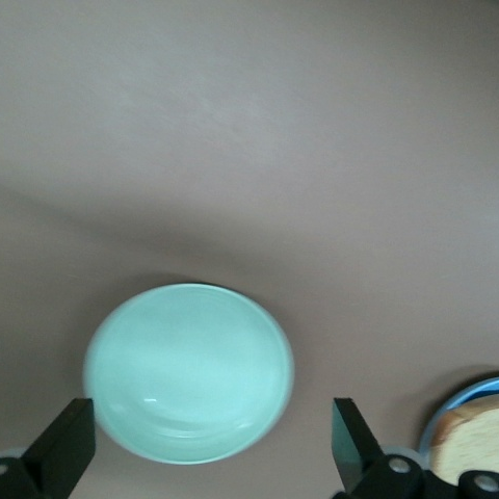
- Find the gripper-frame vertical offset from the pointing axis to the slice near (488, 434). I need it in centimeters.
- down: 15.3 centimeters
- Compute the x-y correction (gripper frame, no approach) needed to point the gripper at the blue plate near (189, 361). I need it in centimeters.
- left: 4.2 centimeters; down: 6.9 centimeters
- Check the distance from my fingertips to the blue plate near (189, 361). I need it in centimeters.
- 25.5 centimeters
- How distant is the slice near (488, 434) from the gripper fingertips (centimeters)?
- 40.3 centimeters
